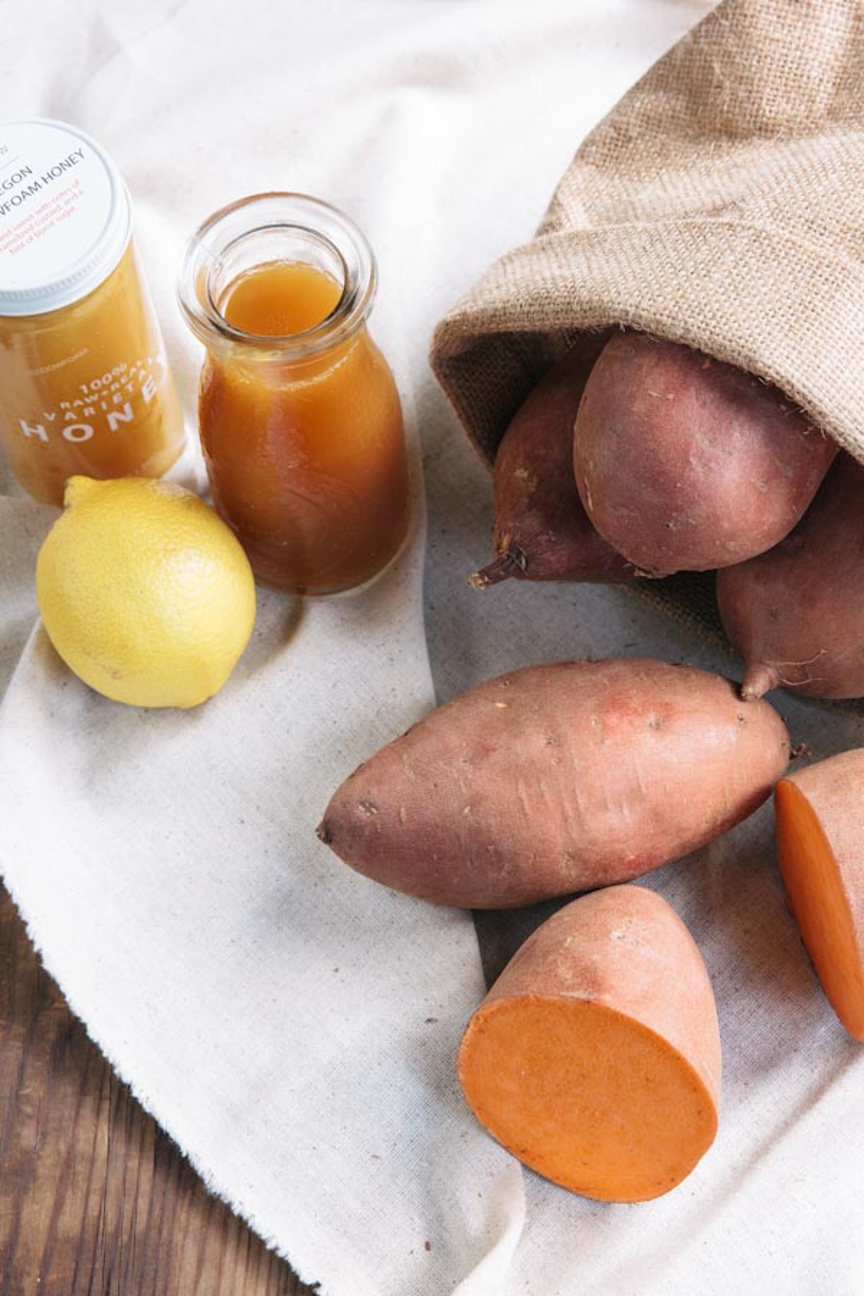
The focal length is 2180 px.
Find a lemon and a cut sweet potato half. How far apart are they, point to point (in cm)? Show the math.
Lemon: at (146, 592), depth ≈ 72.3 cm
Cut sweet potato half: at (601, 1050), depth ≈ 68.6 cm
Gap across the image ≈ 20.7 cm
Depth gap = 72.3 - 68.6 = 3.7 cm
Distance = √(gap across the image² + depth gap²) = √(20.7² + 3.7²) = 21.0 cm
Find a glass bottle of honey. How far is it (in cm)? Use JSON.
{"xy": [295, 392], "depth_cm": 71.2}
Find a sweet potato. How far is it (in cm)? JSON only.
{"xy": [556, 784], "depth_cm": 71.2}
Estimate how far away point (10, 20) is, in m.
0.839
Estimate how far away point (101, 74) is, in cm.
84.7
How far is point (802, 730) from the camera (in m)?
0.783
